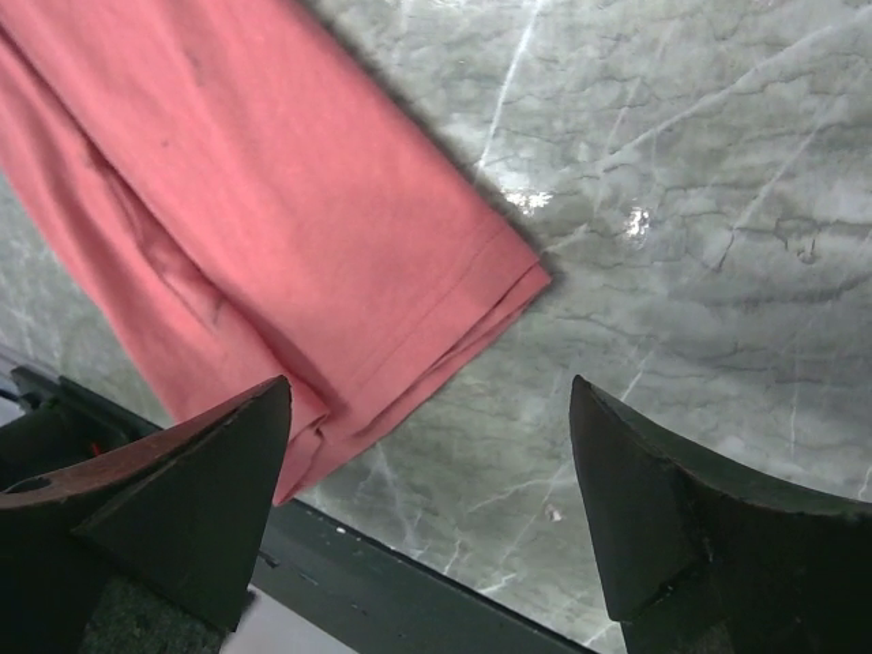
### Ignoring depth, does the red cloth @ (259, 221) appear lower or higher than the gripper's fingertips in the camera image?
The red cloth @ (259, 221) is higher in the camera image.

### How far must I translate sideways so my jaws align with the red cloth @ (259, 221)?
The lateral move that lines the hand up with the red cloth is 0.077 m to the left.

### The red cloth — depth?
The distance from the camera to the red cloth is 0.232 m.

